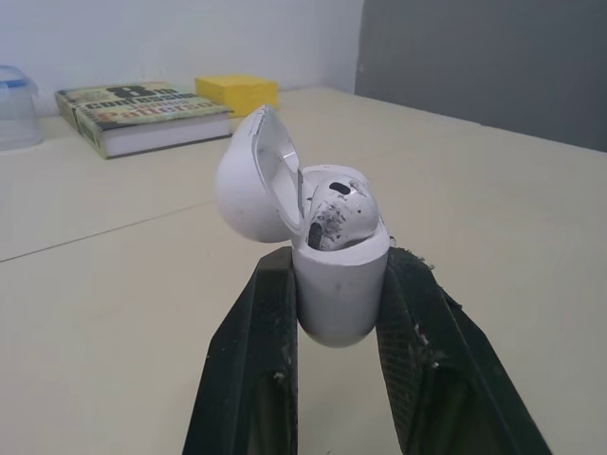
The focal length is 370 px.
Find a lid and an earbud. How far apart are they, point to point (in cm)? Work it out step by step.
Lid: pixel (277, 144), depth ≈ 8.1 cm
Earbud: pixel (344, 212), depth ≈ 7.2 cm
Gap in the image plane ≈ 2.1 cm
Depth gap = 8.1 − 7.2 = 0.9 cm
Total distance = √(gap in the image plane² + depth gap²) = √(2.1² + 0.9²) = 2.3 cm
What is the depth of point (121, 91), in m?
0.54
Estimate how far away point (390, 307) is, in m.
0.07
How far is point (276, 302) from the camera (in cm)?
6.6
